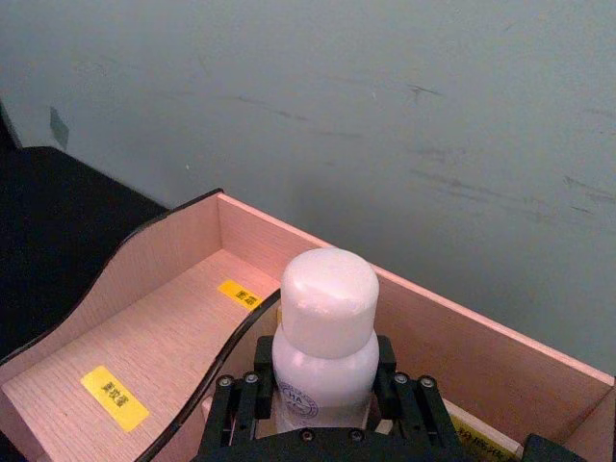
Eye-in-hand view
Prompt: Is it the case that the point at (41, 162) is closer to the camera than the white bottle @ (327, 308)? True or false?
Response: False

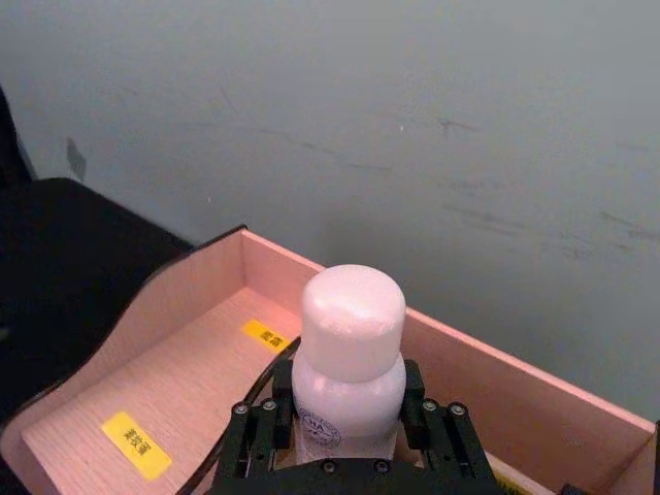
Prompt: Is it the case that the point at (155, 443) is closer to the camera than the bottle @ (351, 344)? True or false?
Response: False

